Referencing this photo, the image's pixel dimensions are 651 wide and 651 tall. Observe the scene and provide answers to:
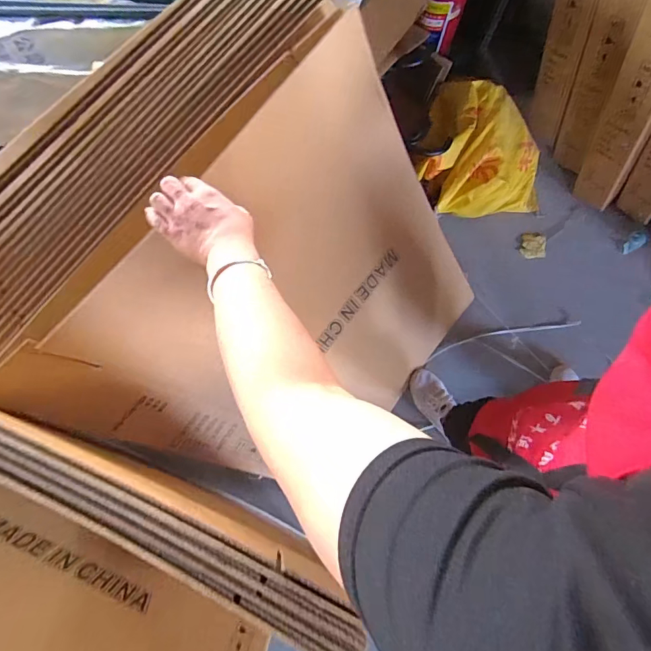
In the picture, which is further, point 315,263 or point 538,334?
point 538,334

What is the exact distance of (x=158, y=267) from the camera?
1.981 feet

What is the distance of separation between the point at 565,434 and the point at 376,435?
442mm

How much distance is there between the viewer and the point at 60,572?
882mm

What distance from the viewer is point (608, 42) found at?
0.888 metres

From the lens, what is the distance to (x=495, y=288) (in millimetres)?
1277

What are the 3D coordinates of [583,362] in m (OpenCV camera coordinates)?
(0.734, 0.095, 1.241)

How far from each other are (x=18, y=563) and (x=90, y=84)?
0.825 meters

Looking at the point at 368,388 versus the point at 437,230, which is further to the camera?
the point at 368,388

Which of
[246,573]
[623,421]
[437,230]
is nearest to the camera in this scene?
[623,421]

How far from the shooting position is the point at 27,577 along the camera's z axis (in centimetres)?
84.6

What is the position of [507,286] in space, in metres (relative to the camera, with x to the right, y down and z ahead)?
(0.540, -0.125, 1.278)

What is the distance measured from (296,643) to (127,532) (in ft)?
0.585

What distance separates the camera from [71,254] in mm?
588

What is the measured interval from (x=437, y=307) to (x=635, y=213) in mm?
658

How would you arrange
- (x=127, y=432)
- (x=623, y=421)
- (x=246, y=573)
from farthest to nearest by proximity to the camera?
1. (x=127, y=432)
2. (x=246, y=573)
3. (x=623, y=421)

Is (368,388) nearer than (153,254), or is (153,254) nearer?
(153,254)

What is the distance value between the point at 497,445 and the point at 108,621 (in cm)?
73.0

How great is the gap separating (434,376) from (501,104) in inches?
30.85

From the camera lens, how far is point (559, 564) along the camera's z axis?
0.463 feet

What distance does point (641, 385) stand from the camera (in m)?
0.255

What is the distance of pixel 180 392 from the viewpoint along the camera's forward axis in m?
0.771

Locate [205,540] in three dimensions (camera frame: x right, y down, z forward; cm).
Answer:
(-10.8, 19.0, 43.4)
